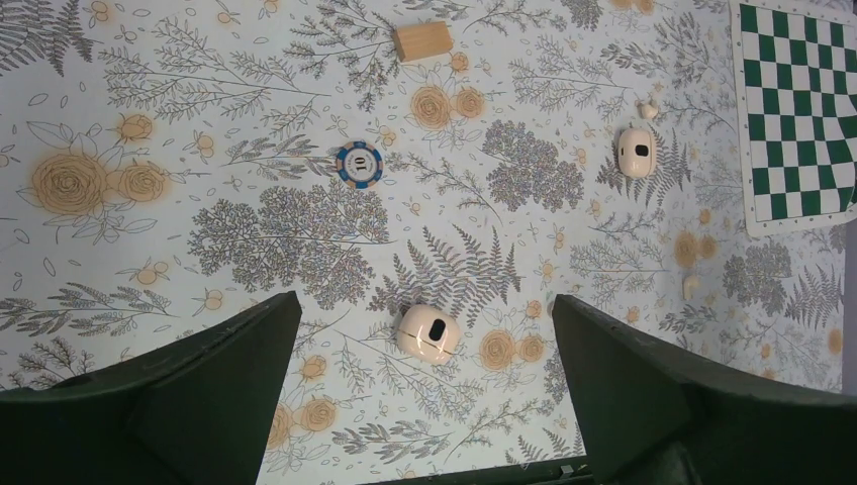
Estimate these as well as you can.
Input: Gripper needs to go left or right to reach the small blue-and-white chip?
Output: Left
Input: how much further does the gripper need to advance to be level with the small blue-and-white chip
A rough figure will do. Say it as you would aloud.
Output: Eight inches
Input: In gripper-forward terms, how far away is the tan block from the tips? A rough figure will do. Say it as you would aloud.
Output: Twelve inches
